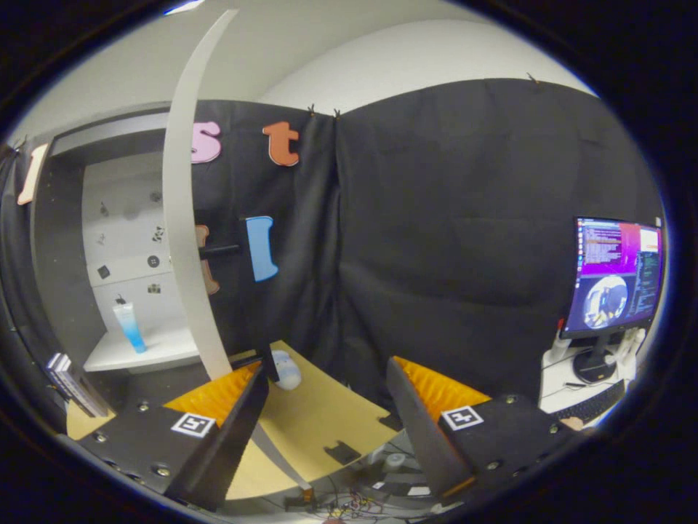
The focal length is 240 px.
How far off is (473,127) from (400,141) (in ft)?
1.16

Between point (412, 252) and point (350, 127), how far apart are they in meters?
0.83

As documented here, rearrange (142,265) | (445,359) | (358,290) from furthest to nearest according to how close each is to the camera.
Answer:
(358,290) > (445,359) > (142,265)

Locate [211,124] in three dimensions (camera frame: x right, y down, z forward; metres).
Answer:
(-0.547, -0.671, 0.711)

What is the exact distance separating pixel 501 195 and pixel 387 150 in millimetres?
564

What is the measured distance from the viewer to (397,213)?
3.364ft

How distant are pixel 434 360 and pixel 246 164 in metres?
1.32

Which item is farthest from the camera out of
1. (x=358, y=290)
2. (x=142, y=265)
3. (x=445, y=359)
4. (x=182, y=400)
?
(x=358, y=290)

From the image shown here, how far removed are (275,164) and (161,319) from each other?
0.88 meters

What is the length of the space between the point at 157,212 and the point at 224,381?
72.3cm

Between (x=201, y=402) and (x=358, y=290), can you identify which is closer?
(x=201, y=402)

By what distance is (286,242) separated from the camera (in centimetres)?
107.7

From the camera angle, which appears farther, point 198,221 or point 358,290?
point 358,290

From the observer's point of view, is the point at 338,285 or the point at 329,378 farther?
the point at 338,285

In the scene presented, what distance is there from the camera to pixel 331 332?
129.1 centimetres

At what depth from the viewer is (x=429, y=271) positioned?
38.08 inches

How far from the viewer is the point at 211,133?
0.72m

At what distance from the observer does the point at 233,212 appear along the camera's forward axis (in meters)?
0.86

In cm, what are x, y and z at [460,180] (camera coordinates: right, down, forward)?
(44.6, -37.0, 81.9)

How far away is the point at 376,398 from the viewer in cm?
123.5

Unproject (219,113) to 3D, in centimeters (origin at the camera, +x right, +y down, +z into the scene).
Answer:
(-54.0, -76.9, 73.4)

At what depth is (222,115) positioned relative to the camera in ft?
2.45

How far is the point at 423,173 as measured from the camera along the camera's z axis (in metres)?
0.92
